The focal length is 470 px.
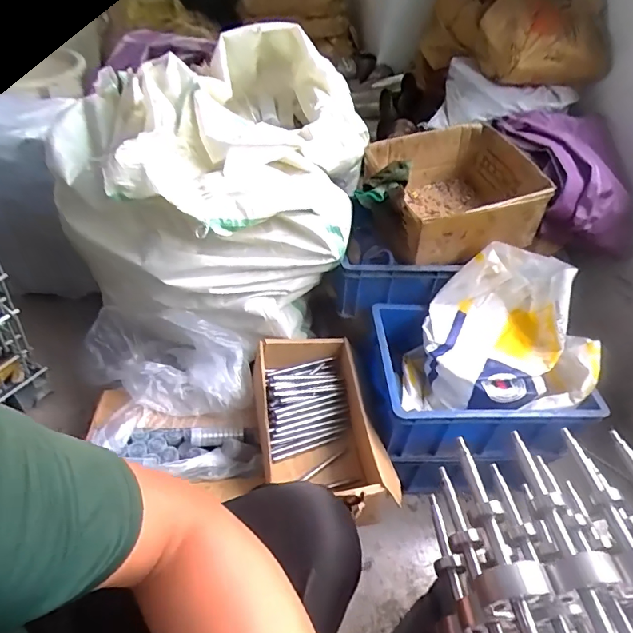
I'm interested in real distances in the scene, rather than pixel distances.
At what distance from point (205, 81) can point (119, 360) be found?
0.62 meters

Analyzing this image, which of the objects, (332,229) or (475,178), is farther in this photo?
(475,178)

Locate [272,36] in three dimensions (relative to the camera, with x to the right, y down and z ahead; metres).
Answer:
(-0.085, -0.549, 0.926)

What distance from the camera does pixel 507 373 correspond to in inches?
35.47

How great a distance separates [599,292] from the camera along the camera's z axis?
48.46 inches

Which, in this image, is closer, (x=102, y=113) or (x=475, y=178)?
(x=102, y=113)

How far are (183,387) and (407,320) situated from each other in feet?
1.66

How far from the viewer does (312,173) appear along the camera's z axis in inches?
36.54

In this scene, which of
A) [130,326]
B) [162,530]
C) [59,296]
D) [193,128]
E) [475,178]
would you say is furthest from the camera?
[59,296]

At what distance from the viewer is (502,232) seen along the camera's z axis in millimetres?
957

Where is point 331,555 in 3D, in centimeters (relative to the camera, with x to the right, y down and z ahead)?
(1.4, 22.3, 44.0)

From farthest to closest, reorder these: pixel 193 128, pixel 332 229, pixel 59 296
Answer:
pixel 59 296 > pixel 332 229 > pixel 193 128

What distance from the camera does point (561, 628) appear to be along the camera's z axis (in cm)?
37.4

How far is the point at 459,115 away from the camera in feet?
4.30

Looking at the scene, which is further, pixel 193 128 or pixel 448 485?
pixel 193 128

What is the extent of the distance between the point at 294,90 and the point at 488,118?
1.824ft

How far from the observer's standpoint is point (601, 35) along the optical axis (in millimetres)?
1197

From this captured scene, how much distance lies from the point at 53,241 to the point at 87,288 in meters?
0.17

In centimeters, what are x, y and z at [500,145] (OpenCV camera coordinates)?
(41.3, -38.4, 106.0)

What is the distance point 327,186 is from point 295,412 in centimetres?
45.6

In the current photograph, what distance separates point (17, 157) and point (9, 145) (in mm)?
34

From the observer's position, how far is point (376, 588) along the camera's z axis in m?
0.86

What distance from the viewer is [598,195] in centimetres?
100.2
